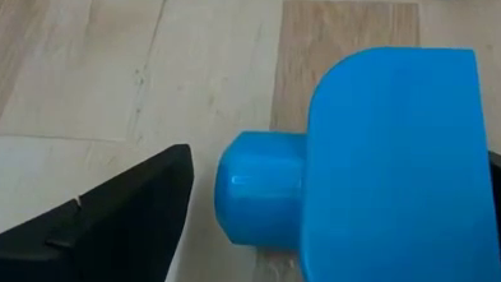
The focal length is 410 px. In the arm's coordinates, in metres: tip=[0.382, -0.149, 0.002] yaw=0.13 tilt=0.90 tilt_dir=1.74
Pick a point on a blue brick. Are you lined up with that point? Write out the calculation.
Blue brick: at (393, 179)
Spot straight below the gripper: (330, 166)
Offset right in the picture ≈ 0.012 m
Offset up in the picture ≈ -0.012 m
Picture right, in the arm's axes = (cos(yaw), sin(yaw)) = (cos(0.13), sin(0.13)) = (0.992, 0.130)
Picture up, in the arm's axes = (-sin(yaw), cos(yaw)) = (-0.130, 0.992)
Move = offset right · picture right + offset up · picture up = 0.012 · (0.992, 0.130) + (-0.012) · (-0.130, 0.992) = (0.013, -0.010) m
New position = tip + move = (0.382, -0.149) + (0.013, -0.010) = (0.395, -0.159) m
Distance to move = √(0.013² + (-0.010)²) = 0.016 m
Lined up (within 0.02 m)? 0.016 < 0.02, so yes
